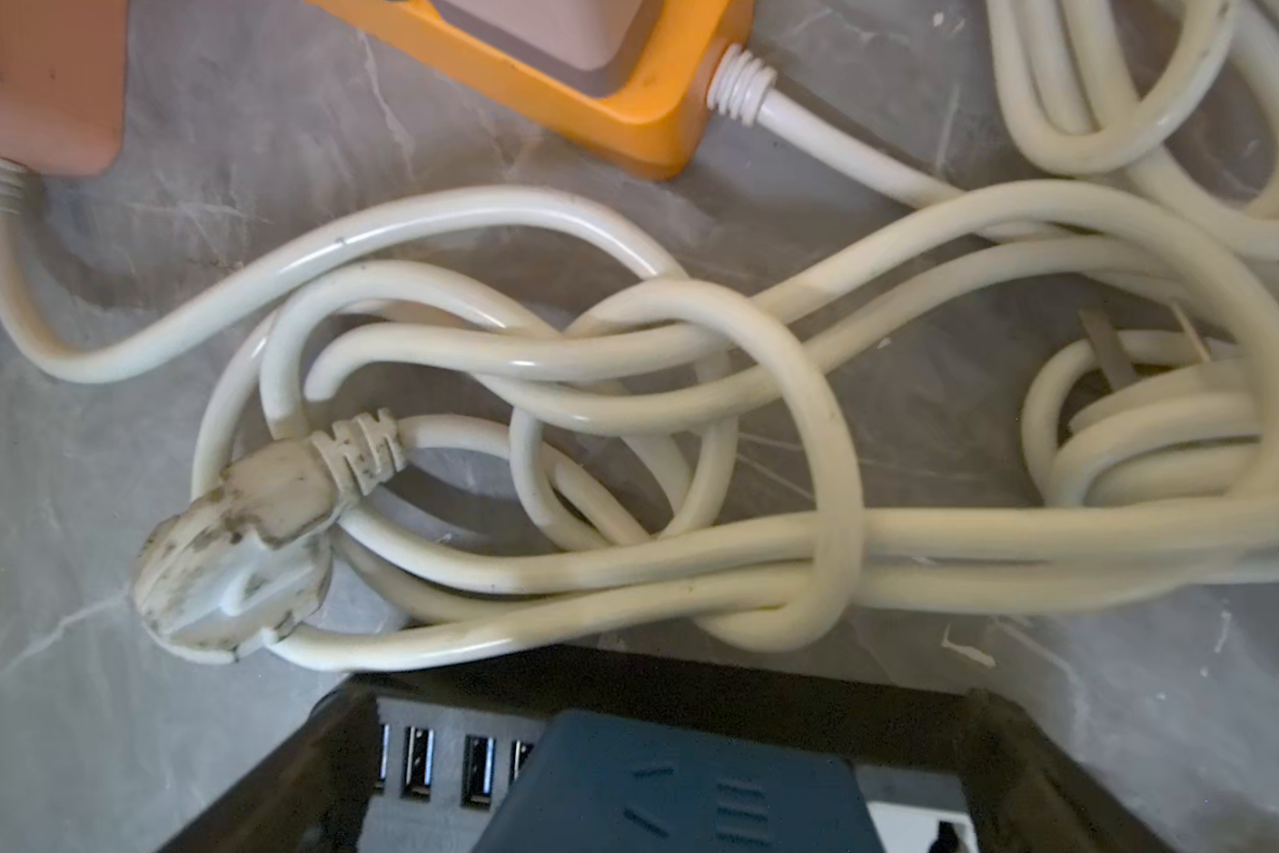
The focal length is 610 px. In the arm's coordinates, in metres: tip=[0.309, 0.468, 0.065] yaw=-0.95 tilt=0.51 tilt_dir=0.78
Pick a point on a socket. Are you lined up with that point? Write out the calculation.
Socket: at (424, 773)
Where the gripper would land: (674, 617)
Gap right in the image ≈ -0.046 m
Gap up in the image ≈ -0.020 m
Image right, in the arm's axes = (cos(yaw), sin(yaw)) = (cos(-0.95), sin(-0.95)) = (0.582, -0.813)
Image up, in the arm's axes = (-sin(yaw), cos(yaw)) = (0.813, 0.582)
Move = gap right · image right + gap up · image up = -0.046 · (0.582, -0.813) + (-0.020) · (0.813, 0.582) = (-0.043, 0.026) m
New position = tip + move = (0.309, 0.468) + (-0.043, 0.026) = (0.266, 0.494) m
Distance to move = √((-0.043)² + 0.026²) = 0.050 m
Lined up (within 0.02 m)? 0.050 ≥ 0.02, so no
